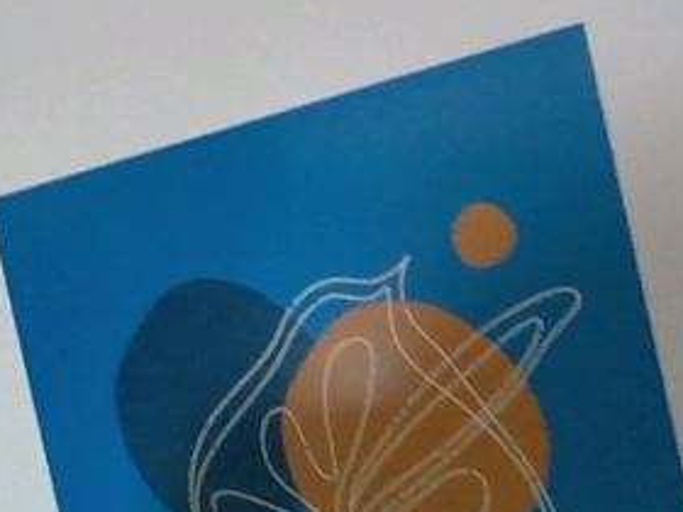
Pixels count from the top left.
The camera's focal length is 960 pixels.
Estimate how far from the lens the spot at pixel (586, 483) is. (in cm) The camera is 51.7 cm from the spot at pixel (586, 483).
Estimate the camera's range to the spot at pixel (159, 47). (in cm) Looks like 59.4 cm.
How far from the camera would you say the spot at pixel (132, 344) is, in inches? About 24.6 in.
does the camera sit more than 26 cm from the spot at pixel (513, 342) yes
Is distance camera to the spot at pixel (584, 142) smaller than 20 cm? no
